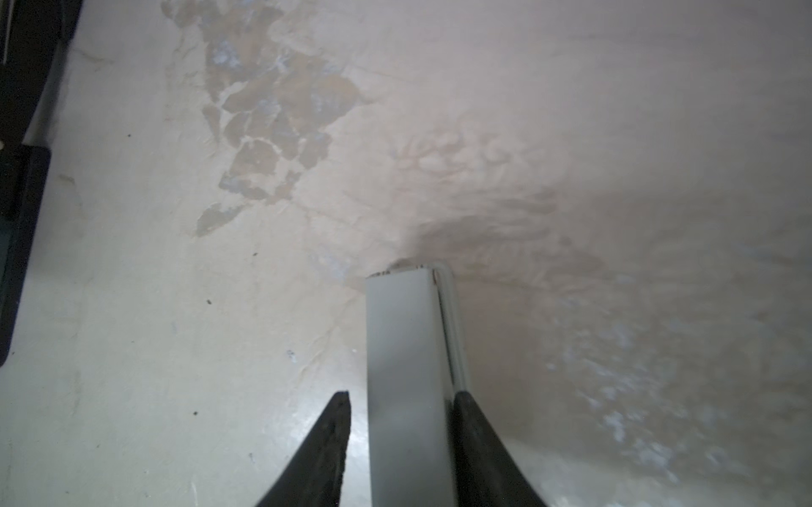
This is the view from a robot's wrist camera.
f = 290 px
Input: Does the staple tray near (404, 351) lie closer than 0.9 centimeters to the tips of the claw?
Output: nope
